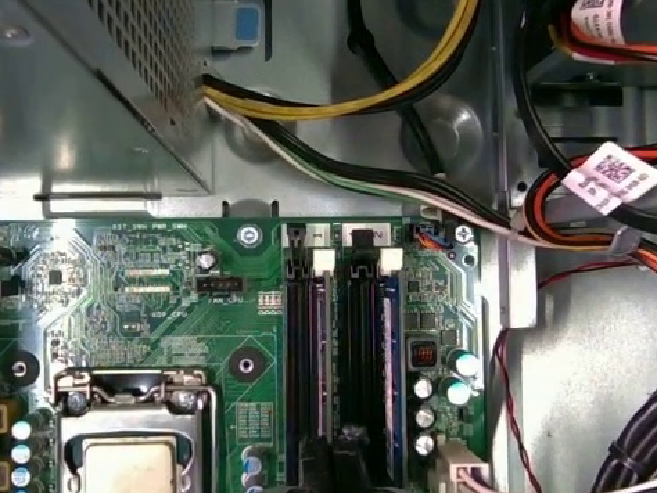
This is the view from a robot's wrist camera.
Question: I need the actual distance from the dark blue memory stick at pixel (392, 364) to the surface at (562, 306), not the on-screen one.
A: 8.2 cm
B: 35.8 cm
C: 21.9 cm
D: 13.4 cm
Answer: A

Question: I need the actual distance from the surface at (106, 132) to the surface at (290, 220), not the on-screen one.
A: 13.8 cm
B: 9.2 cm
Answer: B

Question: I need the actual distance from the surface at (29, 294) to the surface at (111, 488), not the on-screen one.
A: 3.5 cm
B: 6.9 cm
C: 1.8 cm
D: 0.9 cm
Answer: B

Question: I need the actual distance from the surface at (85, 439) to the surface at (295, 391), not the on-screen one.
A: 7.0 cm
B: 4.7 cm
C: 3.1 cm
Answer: A

